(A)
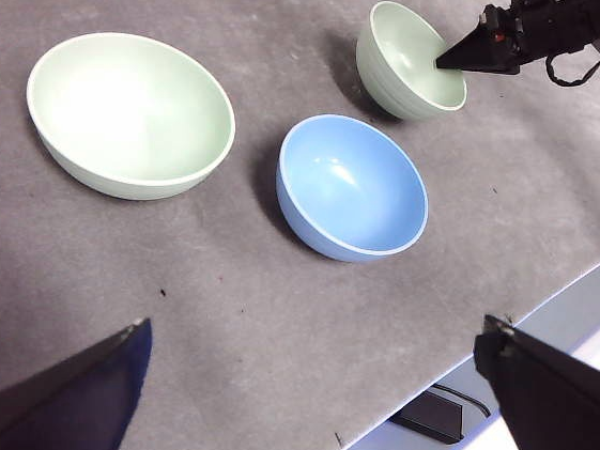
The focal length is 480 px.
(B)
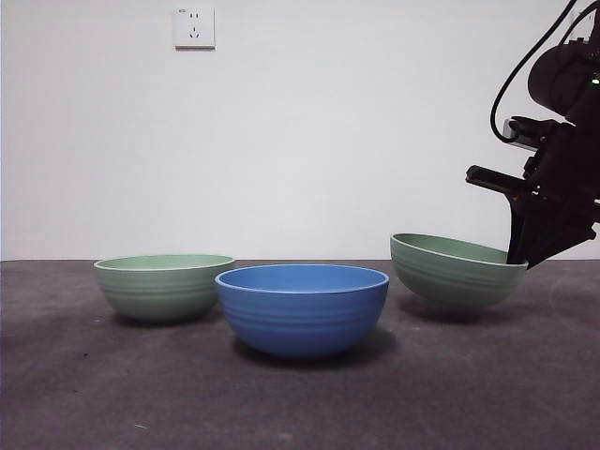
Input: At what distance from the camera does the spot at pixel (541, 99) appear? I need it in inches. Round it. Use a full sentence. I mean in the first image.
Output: The distance between the lens and the spot at pixel (541, 99) is 28 inches.
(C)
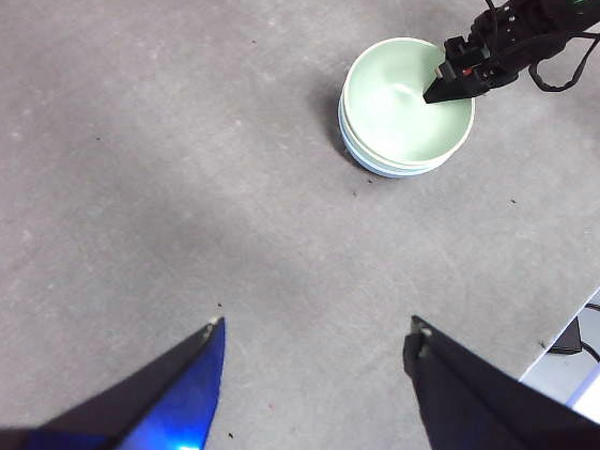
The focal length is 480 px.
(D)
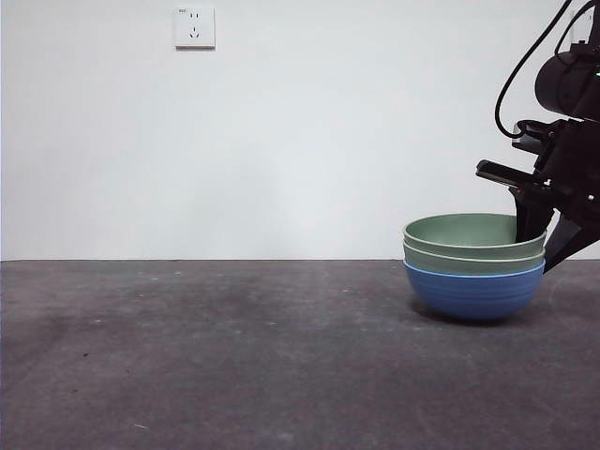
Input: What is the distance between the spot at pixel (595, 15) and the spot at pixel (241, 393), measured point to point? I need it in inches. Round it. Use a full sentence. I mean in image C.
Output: Between the spot at pixel (595, 15) and the spot at pixel (241, 393), the distance is 18 inches.
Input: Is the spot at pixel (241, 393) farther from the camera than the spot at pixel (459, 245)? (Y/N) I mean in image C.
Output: N.
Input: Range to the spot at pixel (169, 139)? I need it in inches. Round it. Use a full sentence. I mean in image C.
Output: In camera coordinates, the spot at pixel (169, 139) has a depth of 22 inches.
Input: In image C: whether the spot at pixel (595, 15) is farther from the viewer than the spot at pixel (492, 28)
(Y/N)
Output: N.
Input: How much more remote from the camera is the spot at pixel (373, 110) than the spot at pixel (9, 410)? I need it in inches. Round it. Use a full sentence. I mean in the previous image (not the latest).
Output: The depth offset of the spot at pixel (373, 110) relative to the spot at pixel (9, 410) is 5 inches.
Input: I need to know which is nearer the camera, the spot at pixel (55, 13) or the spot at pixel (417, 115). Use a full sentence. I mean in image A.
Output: Between the spot at pixel (55, 13) and the spot at pixel (417, 115), the lens is nearest to the spot at pixel (55, 13).
